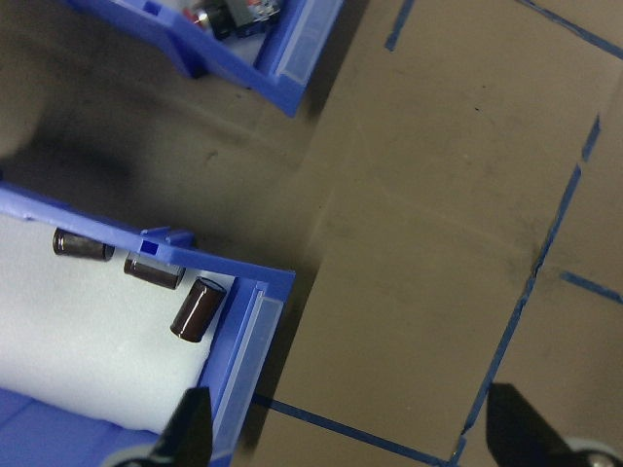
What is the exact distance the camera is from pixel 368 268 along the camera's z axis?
0.47 m

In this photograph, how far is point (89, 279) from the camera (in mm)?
421

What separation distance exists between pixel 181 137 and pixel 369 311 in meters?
0.26

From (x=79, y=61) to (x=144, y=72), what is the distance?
62 millimetres

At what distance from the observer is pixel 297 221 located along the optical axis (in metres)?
0.46

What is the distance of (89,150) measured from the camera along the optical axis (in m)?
0.44

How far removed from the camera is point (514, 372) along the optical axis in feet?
1.59

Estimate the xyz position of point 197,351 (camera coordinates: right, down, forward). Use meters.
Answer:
(-0.114, 0.115, 0.435)

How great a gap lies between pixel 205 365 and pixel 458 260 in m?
0.28

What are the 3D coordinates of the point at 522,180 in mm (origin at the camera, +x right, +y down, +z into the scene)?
(217, -55, 473)

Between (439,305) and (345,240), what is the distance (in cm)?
12.2

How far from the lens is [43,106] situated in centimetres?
43.0

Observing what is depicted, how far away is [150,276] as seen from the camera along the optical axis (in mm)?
414

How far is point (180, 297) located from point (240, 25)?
0.26m

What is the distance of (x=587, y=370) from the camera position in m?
0.49

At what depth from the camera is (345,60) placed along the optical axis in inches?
17.75

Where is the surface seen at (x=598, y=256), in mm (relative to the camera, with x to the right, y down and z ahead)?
(305, 25, 484)

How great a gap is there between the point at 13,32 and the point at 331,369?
452 mm
